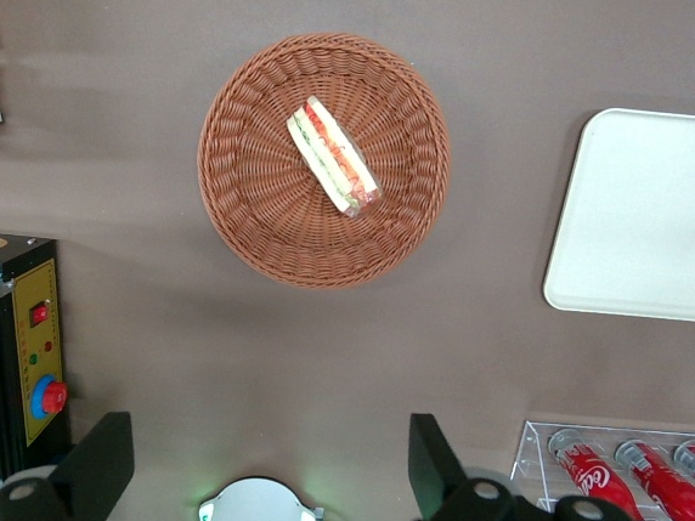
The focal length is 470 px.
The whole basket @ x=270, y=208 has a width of 28.9cm.
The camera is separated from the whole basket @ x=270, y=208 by 60.6cm.
